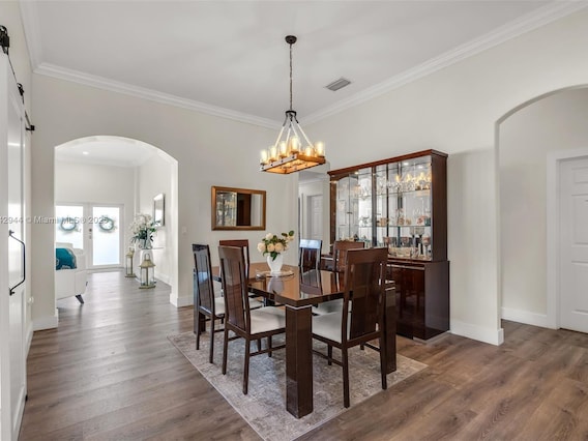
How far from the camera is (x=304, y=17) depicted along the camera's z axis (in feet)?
9.64

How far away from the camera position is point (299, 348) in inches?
83.3

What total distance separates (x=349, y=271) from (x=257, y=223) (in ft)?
12.1

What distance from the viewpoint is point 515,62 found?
10.2 feet

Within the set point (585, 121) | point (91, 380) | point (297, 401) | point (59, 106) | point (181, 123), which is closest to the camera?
point (297, 401)

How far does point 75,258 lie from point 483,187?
222 inches

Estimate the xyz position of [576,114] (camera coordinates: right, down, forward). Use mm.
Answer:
(3174, -1193, 3474)

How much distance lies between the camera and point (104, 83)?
426cm

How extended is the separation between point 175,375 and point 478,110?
393 centimetres

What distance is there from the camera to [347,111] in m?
4.95

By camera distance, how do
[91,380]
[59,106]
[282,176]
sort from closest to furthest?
1. [91,380]
2. [59,106]
3. [282,176]

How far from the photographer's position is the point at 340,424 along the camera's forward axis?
197cm

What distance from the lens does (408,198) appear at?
3799 mm

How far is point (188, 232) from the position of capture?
198 inches

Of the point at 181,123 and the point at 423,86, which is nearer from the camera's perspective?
the point at 423,86

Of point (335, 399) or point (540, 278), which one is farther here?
point (540, 278)

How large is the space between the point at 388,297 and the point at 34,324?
13.1 feet

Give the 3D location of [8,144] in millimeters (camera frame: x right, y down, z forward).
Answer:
(-1652, -442, 1925)

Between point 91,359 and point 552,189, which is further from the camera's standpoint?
point 552,189

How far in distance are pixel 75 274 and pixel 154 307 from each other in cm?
128

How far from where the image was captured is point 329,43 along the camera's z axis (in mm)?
3359

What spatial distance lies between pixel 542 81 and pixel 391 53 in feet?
4.92

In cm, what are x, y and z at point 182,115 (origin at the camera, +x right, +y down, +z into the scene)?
(-169, -161, 496)
